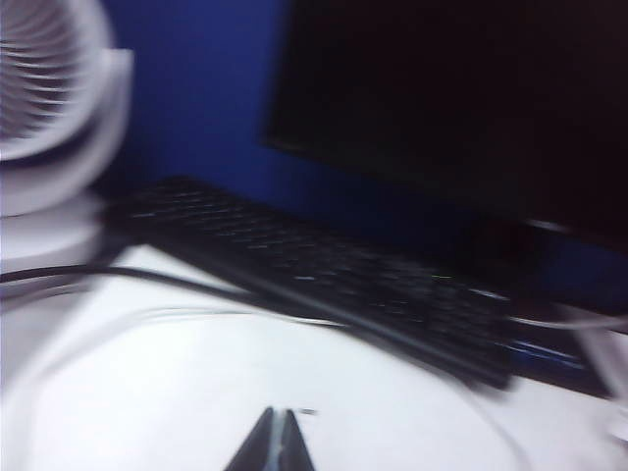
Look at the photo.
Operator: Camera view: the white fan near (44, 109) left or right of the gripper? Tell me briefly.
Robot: The answer is left.
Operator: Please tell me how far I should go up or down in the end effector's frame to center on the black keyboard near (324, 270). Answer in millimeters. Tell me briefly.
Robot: Shift 178 mm down.
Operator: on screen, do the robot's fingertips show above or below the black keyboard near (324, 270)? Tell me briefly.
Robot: In the shot, the robot's fingertips are below the black keyboard near (324, 270).
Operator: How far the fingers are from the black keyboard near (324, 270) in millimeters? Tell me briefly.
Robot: That's about 372 mm.
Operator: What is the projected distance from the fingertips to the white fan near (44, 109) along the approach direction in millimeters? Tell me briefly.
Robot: About 314 mm, forward only.
